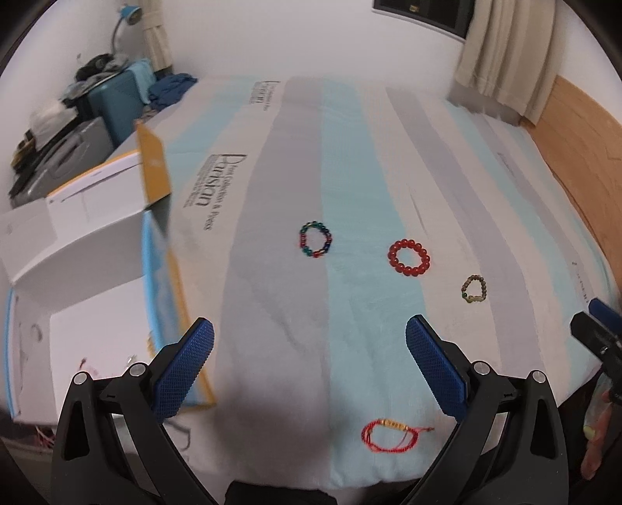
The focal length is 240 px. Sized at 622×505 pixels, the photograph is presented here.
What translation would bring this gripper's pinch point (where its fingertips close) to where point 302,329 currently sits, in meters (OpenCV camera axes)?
(-0.009, 0.061, 0.168)

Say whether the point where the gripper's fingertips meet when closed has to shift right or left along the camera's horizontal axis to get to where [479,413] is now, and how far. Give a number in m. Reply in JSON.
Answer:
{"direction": "right", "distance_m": 0.047}

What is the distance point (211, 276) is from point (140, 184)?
293 mm

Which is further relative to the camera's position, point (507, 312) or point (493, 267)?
point (493, 267)

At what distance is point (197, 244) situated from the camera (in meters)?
0.36

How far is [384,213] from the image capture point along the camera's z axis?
439 mm

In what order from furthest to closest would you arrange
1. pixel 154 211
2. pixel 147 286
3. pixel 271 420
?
pixel 154 211 > pixel 271 420 > pixel 147 286

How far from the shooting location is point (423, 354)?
90 mm

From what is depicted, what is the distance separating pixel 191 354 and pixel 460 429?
0.327ft

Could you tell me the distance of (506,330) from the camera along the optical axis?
0.30 m

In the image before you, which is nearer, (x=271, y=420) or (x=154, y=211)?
(x=271, y=420)

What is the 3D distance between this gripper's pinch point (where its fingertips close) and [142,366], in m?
0.09

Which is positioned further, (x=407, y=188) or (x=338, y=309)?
(x=407, y=188)

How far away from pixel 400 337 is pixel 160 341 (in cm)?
28.7

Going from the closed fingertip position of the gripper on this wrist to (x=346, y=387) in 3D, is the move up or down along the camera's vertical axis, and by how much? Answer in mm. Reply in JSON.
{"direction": "down", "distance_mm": 127}

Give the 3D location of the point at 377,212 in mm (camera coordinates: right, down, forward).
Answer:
(130, -81, 437)

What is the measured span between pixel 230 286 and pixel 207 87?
3.233 ft

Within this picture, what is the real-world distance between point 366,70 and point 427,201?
0.86m

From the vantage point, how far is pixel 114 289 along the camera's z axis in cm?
29.7

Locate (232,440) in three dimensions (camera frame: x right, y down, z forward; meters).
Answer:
(-0.091, 0.221, 0.211)

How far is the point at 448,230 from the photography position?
423 millimetres

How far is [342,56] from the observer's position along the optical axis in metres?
0.82

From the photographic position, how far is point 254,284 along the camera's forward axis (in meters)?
0.33

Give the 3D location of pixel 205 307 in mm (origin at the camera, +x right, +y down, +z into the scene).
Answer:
(-144, 72, 304)

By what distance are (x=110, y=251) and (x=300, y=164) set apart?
427 mm

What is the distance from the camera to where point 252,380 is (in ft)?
0.84

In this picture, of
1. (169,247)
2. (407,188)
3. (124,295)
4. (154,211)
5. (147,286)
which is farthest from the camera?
(407,188)
